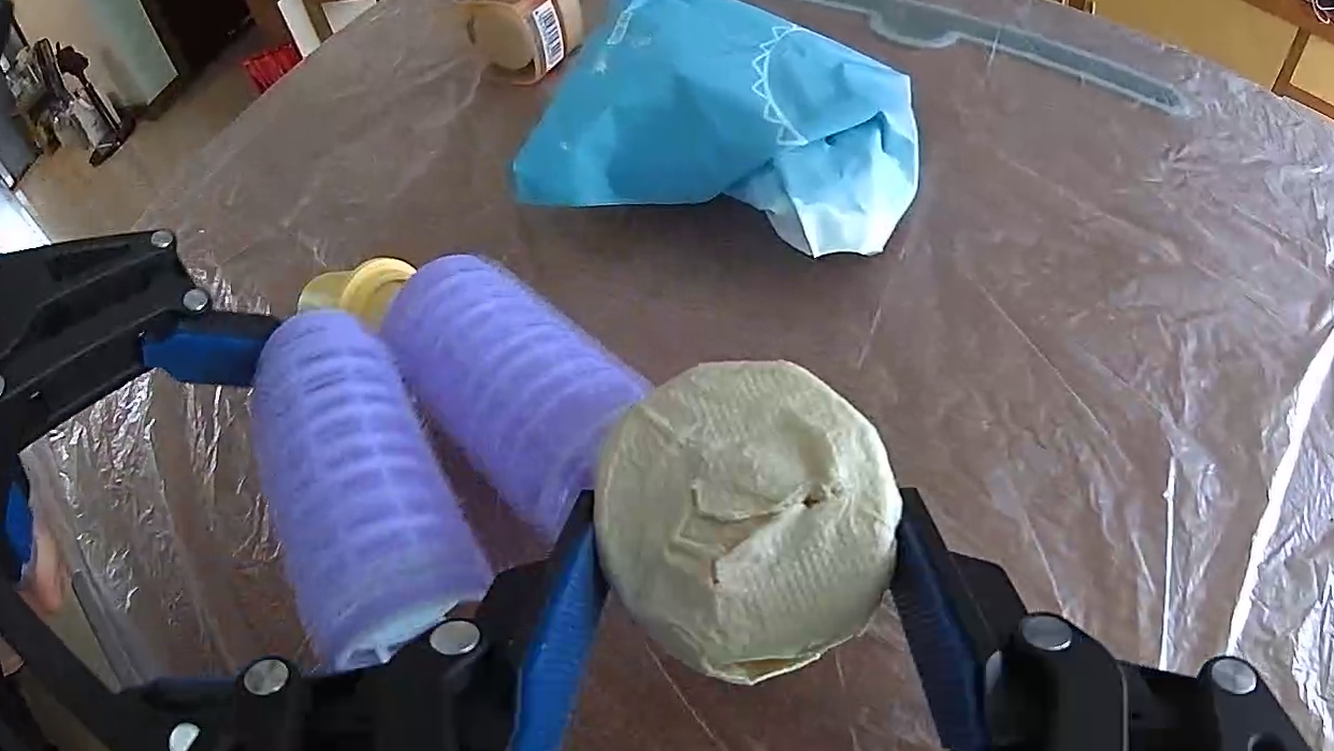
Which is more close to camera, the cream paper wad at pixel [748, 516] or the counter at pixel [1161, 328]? The cream paper wad
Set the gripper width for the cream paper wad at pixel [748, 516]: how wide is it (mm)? 49 mm
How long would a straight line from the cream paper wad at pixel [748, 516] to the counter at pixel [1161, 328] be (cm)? 15.2 cm
